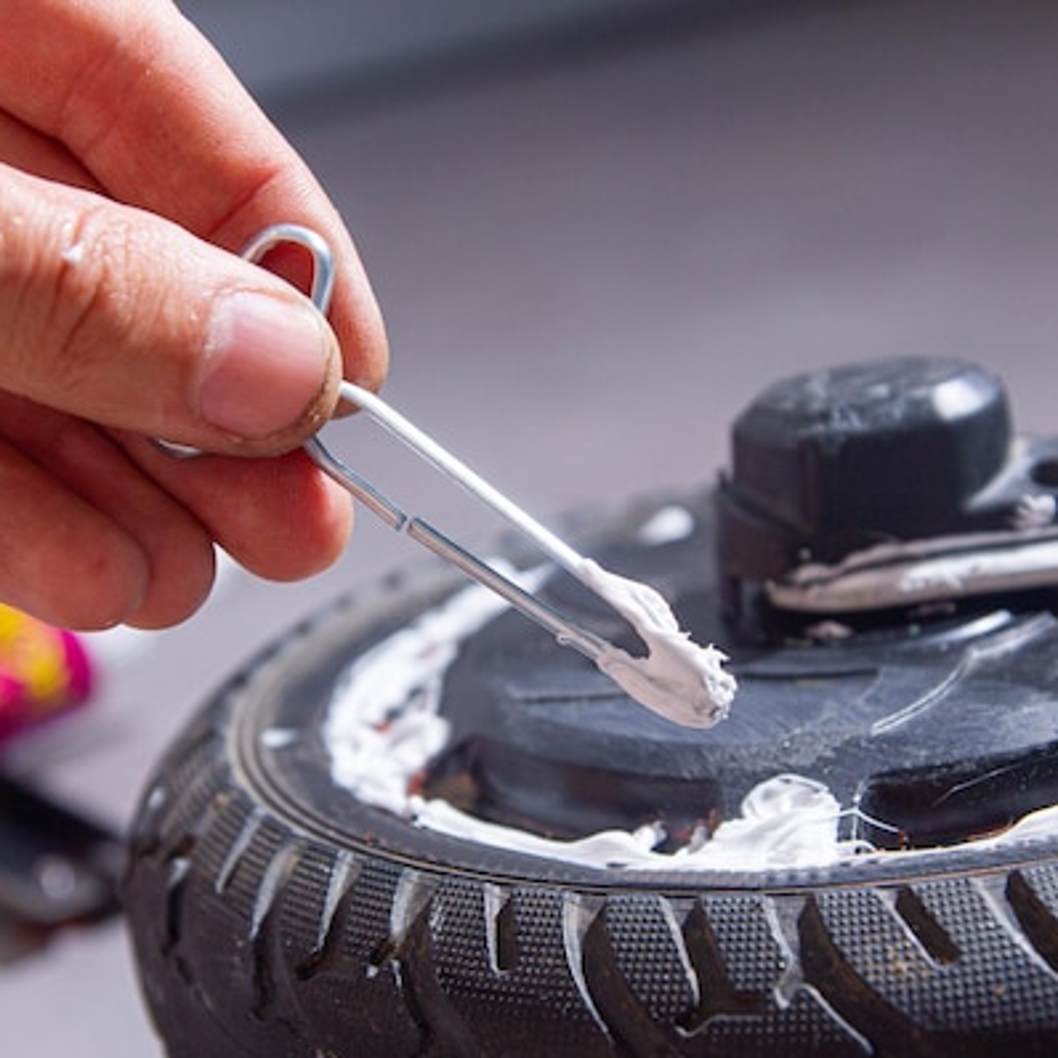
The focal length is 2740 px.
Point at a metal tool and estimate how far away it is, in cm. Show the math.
Location: (641, 607)
Edge pixels: (243, 256), (711, 724)
Size in pixels = sqrt((711 - 243)**2 + (724 - 256)**2) = 662 px
Real size ~ 7.3 cm
Depth = focal length * real size / size in pixels = 2740 * 7.3 / 662 = 30.2 cm
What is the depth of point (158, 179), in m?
0.35
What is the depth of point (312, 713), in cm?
35.4
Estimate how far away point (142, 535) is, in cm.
34.2
